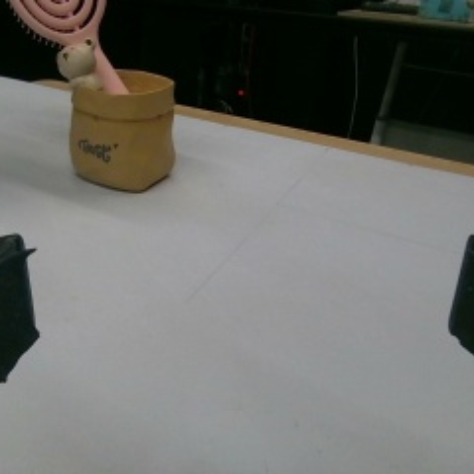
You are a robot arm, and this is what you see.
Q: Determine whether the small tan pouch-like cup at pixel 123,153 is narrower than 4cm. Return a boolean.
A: false
